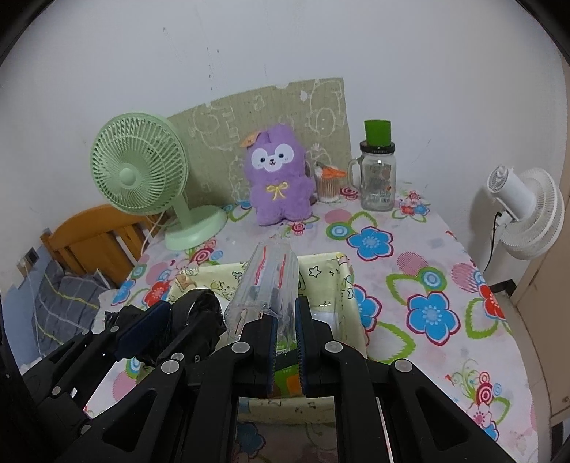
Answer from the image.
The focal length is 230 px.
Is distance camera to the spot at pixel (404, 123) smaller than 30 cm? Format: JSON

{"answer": false}

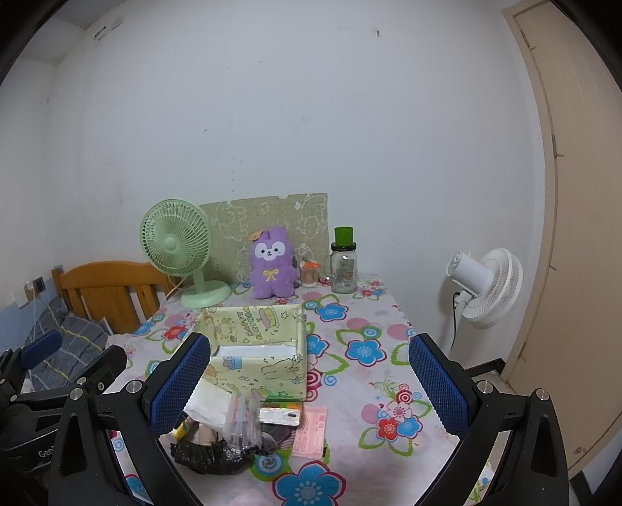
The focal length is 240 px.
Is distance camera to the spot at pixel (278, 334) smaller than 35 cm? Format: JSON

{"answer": false}

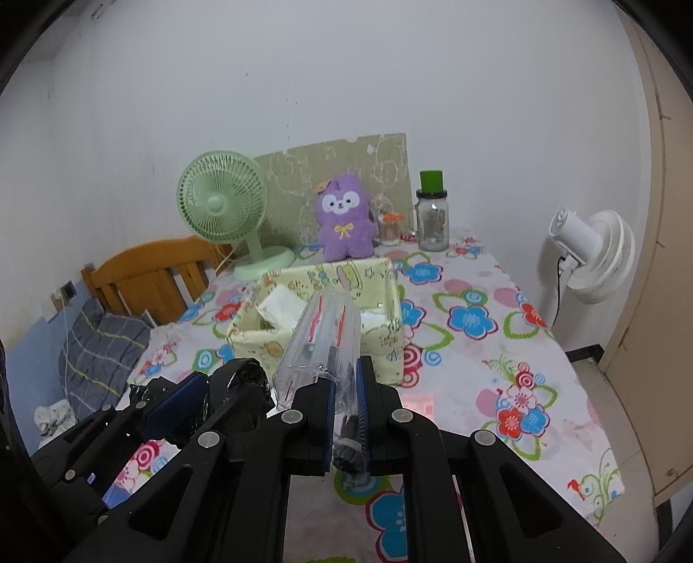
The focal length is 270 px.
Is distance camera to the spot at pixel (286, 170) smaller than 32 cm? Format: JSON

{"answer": false}

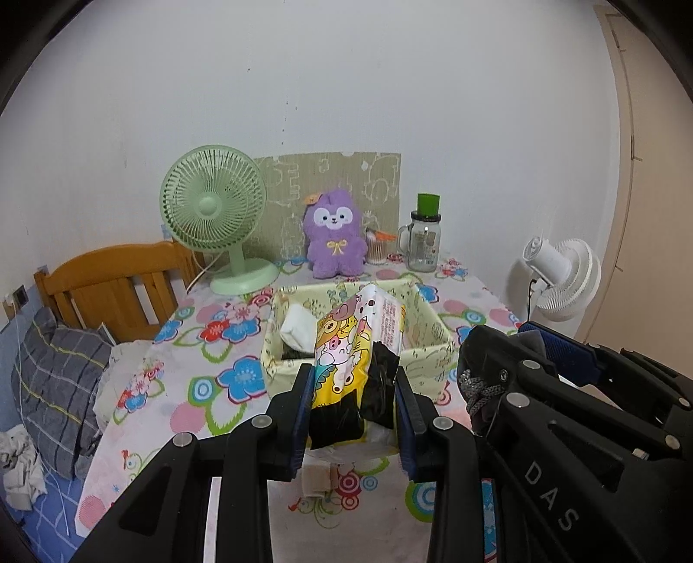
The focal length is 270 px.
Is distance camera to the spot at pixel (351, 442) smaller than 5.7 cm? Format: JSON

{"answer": false}

